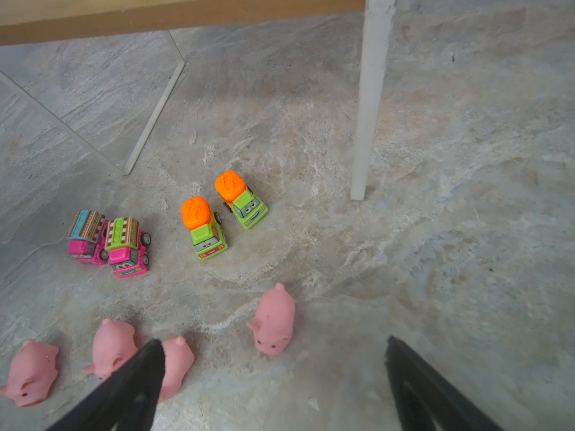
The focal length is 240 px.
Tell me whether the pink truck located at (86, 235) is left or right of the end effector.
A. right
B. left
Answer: B
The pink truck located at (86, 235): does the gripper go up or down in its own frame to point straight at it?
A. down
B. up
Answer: A
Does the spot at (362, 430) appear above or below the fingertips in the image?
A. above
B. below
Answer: B
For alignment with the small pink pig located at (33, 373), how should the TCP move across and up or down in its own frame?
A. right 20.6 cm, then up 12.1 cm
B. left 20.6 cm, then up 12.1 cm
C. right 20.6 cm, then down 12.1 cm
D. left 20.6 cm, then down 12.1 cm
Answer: D
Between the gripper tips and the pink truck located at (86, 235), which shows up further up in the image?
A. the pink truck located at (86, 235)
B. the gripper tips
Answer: A
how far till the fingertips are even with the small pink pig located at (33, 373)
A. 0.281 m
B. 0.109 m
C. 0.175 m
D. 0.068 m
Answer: D
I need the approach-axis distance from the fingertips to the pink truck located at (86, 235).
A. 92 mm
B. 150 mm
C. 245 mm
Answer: B
